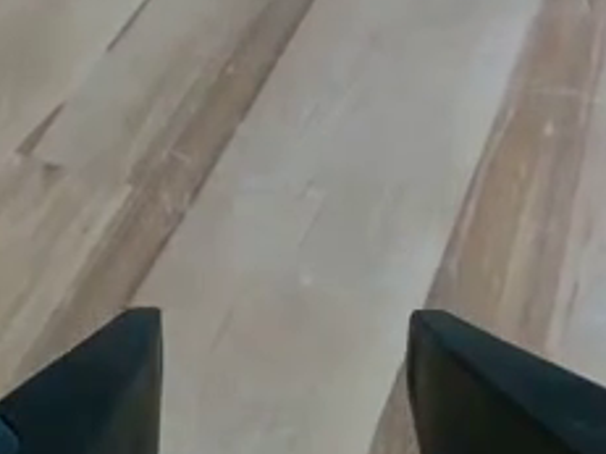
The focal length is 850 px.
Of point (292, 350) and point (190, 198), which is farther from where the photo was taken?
point (190, 198)

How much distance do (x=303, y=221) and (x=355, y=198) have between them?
1.6cm

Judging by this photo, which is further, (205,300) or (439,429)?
(205,300)

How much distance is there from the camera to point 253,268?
8.66 inches

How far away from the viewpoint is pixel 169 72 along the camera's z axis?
0.876ft

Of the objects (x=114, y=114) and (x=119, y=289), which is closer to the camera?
(x=119, y=289)

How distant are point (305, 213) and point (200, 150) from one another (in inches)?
1.54

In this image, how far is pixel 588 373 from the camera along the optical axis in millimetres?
195

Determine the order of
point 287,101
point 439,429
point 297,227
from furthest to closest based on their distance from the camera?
point 287,101 > point 297,227 > point 439,429

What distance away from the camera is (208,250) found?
0.225 m

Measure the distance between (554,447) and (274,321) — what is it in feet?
0.465

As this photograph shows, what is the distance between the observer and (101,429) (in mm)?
71

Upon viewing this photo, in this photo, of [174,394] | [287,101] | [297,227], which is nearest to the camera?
[174,394]

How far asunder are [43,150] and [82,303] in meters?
0.059

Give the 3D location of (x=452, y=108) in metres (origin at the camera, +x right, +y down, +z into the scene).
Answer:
(0.041, -0.033, 0.246)

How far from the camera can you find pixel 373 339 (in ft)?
0.673

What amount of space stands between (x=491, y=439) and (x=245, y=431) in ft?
0.390

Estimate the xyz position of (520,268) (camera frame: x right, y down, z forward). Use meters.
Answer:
(0.052, 0.010, 0.213)

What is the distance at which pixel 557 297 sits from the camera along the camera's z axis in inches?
8.16

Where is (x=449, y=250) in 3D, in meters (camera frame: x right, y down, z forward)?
(0.036, 0.006, 0.218)

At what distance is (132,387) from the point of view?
0.272 ft

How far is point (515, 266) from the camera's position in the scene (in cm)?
21.4

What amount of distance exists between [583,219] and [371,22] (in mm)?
94
